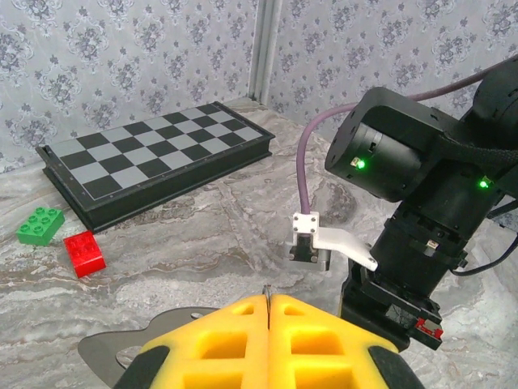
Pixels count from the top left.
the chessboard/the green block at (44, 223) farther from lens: The chessboard.
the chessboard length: 36 cm.
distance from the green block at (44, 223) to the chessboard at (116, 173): 11 cm.
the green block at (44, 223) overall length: 5 cm.
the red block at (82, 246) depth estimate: 38 cm.
